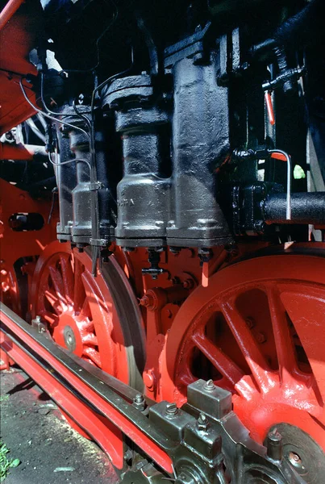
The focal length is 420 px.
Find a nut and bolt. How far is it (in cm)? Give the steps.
Location: (274, 445)
Edges: (274, 428), (275, 460)
Span in the image = √((275 − 274)² + (460 − 428)²) = 32 px
Real span ≈ 10.2 cm
Distance from the camera = focal length × real span ÷ span in the image = 420 × 10.2 ÷ 32 = 133.9 cm
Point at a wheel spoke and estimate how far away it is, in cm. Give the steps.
Location: (281, 335)
Edges: (272, 285), (290, 380)
Span in the image = √((290 − 272)² + (380 − 285)²) = 97 px
Real span ≈ 39.0 cm
Distance from the camera = focal length × real span ÷ span in the image = 420 × 39.0 ÷ 97 = 168.9 cm
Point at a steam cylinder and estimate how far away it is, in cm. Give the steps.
Location: (197, 148)
Edges: (194, 52), (197, 245)
Span in the image = √((197 − 194)² + (245 − 52)²) = 193 px
Real span ≈ 69.4 cm
Distance from the camera = focal length × real span ÷ span in the image = 420 × 69.4 ÷ 193 = 151.0 cm
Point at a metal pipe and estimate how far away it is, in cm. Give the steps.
Location: (287, 181)
Edges: (281, 149), (290, 219)
Span in the image = √((290 − 281)² + (219 − 149)²) = 71 px
Real span ≈ 24.9 cm
Distance from the camera = focal length × real span ÷ span in the image = 420 × 24.9 ÷ 71 = 147.3 cm
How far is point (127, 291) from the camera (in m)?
2.447
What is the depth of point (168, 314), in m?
2.178
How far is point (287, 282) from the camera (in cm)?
159.7
